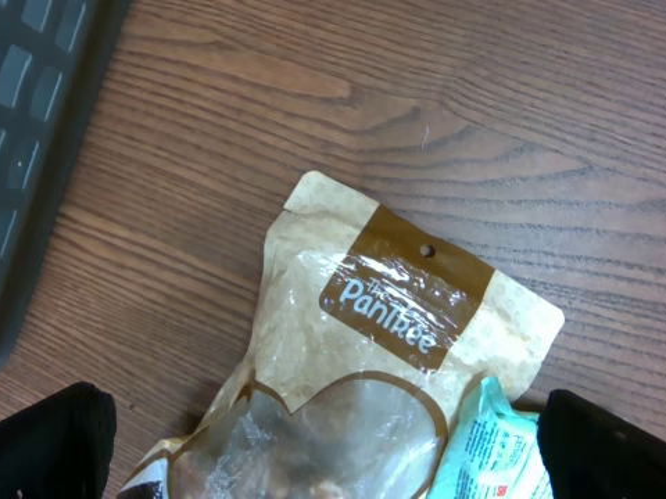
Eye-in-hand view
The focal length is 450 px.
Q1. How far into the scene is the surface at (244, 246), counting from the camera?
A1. about 25.6 cm

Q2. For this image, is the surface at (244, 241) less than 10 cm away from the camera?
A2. no

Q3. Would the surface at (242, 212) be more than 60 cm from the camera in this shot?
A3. no

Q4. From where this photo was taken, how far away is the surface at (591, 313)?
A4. about 23.3 cm

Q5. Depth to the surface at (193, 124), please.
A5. about 26.1 cm

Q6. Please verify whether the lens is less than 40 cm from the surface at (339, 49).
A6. yes

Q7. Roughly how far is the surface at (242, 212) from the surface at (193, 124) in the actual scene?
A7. about 6.1 cm

